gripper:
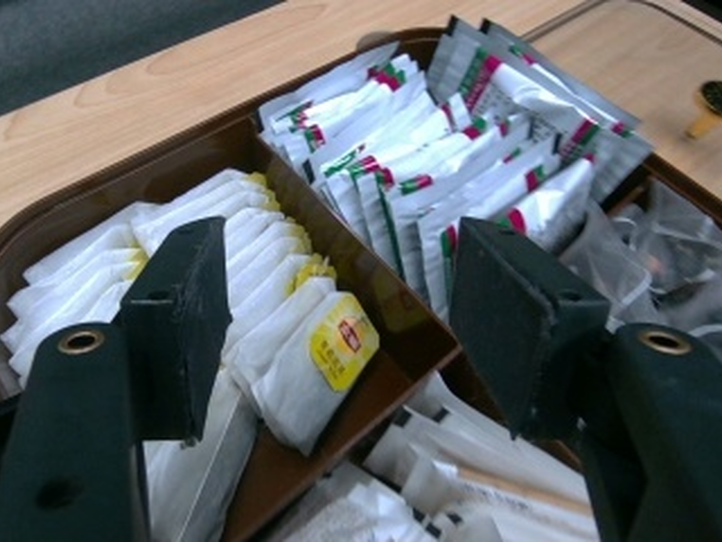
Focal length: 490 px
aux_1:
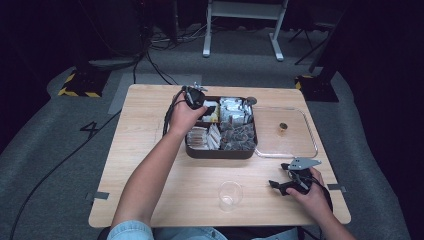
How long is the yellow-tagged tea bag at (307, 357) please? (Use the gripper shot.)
My estimate is 5.9 centimeters.
